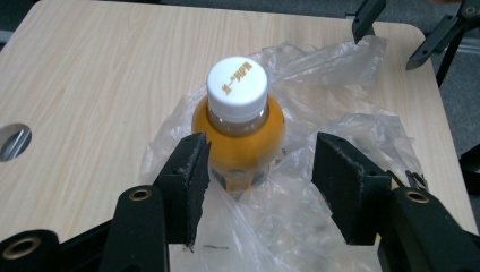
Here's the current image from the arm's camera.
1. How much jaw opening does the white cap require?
2.7cm
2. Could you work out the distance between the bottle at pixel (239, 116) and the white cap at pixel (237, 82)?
1.6cm
